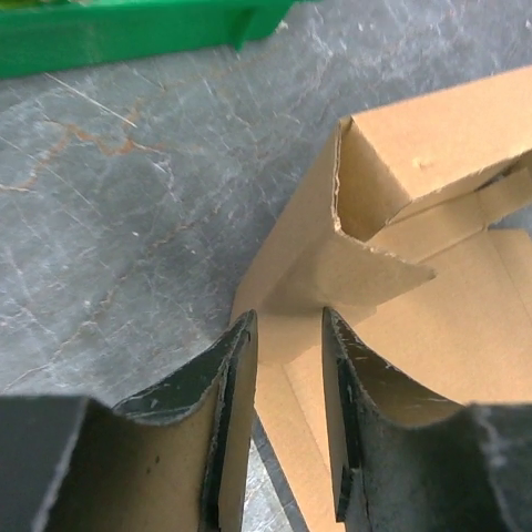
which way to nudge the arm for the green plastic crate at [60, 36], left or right left
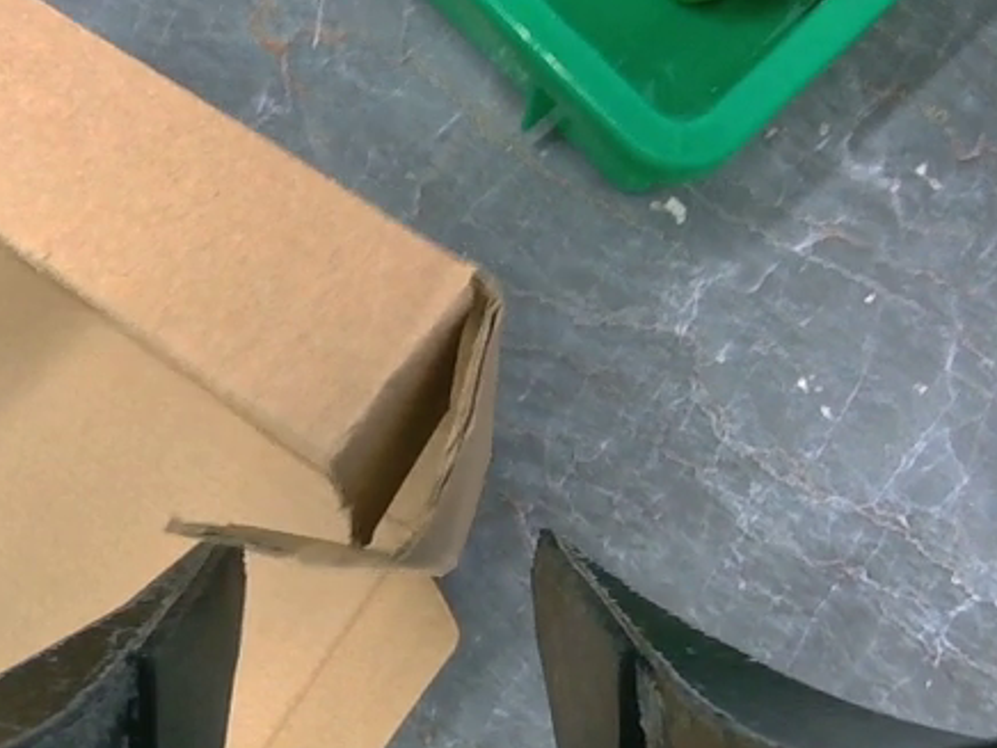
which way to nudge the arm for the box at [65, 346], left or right left
